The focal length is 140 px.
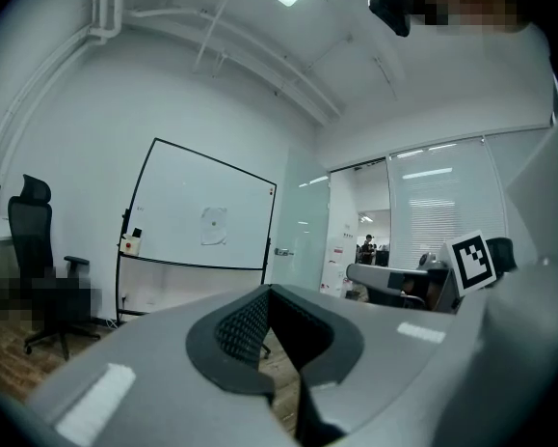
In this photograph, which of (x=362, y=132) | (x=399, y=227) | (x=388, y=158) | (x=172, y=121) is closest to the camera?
(x=172, y=121)

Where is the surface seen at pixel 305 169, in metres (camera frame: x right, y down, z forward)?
(0.386, -0.765, 1.969)

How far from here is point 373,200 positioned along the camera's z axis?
2537 mm

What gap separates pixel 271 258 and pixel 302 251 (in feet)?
1.594

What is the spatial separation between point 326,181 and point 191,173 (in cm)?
195.4

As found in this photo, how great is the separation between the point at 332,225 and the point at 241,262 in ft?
6.086

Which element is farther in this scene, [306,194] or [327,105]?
[327,105]

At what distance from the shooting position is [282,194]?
168.1 cm

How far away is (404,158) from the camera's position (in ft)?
4.756

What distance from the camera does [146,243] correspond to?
79.0 centimetres

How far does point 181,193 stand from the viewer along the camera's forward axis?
3.120ft

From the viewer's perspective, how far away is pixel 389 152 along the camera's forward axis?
158.0cm

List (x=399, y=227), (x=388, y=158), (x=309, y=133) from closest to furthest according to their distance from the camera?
(x=399, y=227) → (x=388, y=158) → (x=309, y=133)

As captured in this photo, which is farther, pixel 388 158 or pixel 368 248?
pixel 368 248

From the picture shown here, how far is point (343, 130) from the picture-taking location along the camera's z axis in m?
2.281

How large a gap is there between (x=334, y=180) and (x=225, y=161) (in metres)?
2.102

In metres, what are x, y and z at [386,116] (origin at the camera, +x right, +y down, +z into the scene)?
(1.741, -1.679, 1.677)

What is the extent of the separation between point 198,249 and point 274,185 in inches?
38.35

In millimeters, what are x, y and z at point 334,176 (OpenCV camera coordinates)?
(1124, -939, 2732)

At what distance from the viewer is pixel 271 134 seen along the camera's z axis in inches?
76.86

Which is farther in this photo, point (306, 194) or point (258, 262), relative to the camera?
point (306, 194)

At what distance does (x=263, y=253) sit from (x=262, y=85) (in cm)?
268.3

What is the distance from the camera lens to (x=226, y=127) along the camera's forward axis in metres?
1.504
